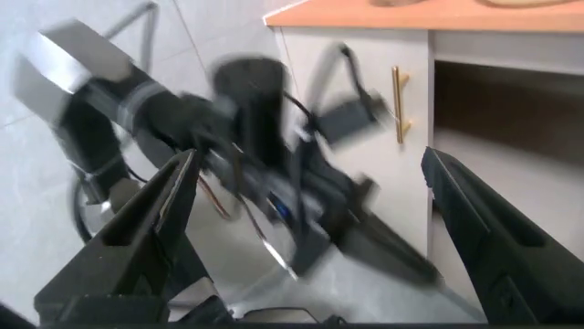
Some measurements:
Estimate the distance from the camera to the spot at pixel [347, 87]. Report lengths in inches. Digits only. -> 25.9
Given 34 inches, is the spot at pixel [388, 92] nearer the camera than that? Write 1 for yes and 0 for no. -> 1
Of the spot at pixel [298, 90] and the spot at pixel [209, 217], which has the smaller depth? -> spot at pixel [298, 90]
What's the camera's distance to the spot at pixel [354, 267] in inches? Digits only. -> 38.7
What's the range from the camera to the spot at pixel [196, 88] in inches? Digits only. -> 31.0
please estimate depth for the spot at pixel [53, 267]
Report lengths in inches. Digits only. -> 29.3
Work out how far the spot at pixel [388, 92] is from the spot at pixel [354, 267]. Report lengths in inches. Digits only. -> 25.1
